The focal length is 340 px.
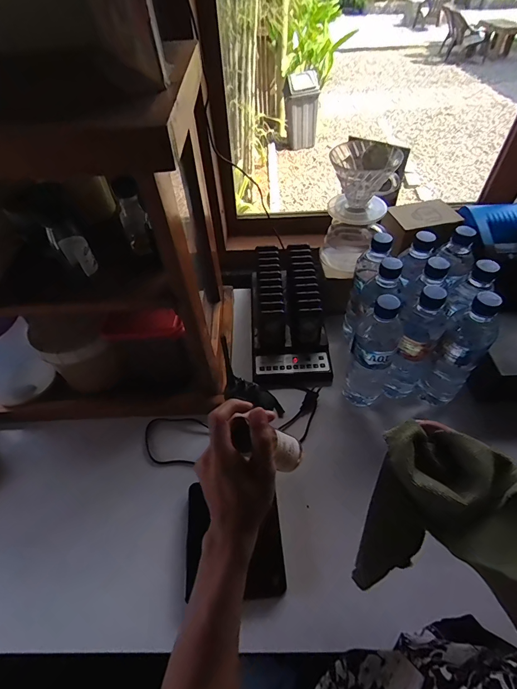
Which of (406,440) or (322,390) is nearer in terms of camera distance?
(406,440)

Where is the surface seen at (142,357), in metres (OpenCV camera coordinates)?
(-0.193, 0.022, 0.574)

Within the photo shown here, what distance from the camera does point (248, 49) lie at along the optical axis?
2.245 metres

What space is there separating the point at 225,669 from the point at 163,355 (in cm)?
39.8

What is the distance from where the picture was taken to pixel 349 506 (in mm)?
529

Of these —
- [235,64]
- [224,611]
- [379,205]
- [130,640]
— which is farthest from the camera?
[235,64]

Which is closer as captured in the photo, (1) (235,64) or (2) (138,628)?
(2) (138,628)

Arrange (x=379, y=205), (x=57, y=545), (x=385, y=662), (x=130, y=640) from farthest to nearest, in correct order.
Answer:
1. (x=379, y=205)
2. (x=57, y=545)
3. (x=130, y=640)
4. (x=385, y=662)

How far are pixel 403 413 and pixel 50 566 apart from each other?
58.9cm

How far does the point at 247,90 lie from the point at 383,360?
260.0 cm

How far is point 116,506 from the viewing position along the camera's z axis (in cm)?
52.7

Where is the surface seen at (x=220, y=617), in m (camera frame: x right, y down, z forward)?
(-0.032, 0.231, 0.291)

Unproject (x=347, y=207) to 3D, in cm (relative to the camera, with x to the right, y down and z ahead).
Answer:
(16.1, -24.8, 62.0)

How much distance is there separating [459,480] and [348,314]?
40.3cm

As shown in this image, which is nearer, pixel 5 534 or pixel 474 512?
pixel 474 512

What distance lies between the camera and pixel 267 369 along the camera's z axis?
643 mm

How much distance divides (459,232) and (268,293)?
329mm

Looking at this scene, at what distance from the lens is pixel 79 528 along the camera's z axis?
521 millimetres

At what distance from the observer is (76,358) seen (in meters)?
0.536

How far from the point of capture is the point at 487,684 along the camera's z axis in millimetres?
250

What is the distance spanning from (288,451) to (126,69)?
0.449 metres

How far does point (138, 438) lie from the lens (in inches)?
23.13

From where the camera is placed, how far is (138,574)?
0.452 m
